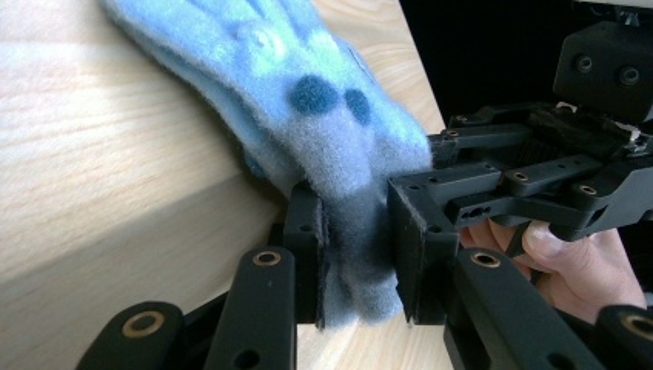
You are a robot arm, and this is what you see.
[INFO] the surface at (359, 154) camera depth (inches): 3.4
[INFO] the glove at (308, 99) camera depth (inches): 3.1
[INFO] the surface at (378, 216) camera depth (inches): 3.5
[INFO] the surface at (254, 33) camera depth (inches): 3.2
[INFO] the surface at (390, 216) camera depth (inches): 3.6
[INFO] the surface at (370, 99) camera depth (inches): 3.8
